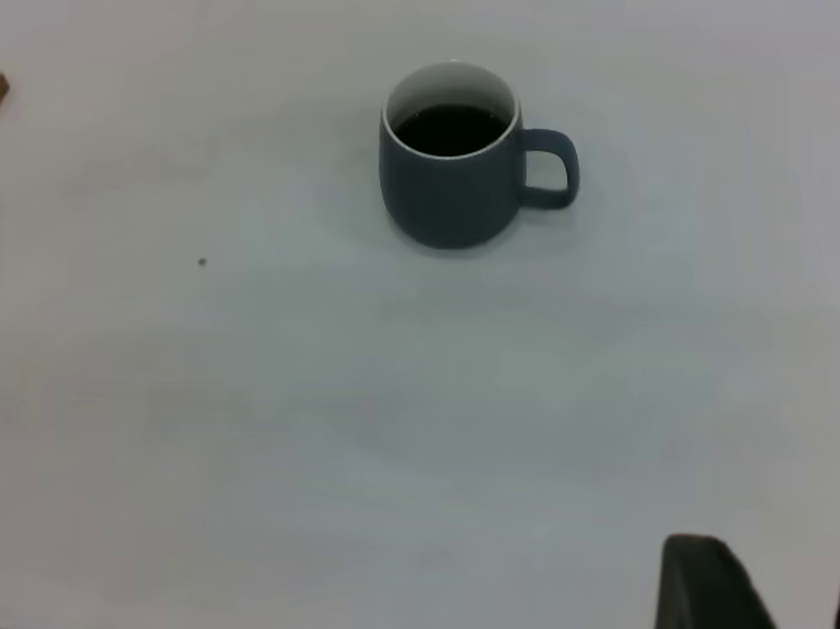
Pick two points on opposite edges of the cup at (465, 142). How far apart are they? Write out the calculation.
Actual size ≈ 10.9 cm
Edges: (432, 65), (502, 229)
Size in the image = √((502 − 432)² + (229 − 65)²) = 178 px
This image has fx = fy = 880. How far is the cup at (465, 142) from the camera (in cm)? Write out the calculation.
Depth = focal length × actual size / size in the image = 880 × 10.9 / 178 = 53.9 cm
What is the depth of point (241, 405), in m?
0.51
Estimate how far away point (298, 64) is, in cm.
64.6
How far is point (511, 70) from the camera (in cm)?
64.1
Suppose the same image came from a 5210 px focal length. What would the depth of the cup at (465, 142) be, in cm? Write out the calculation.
Depth = focal length × actual size / size in the image = 5210 × 10.9 / 178 = 319.0 cm
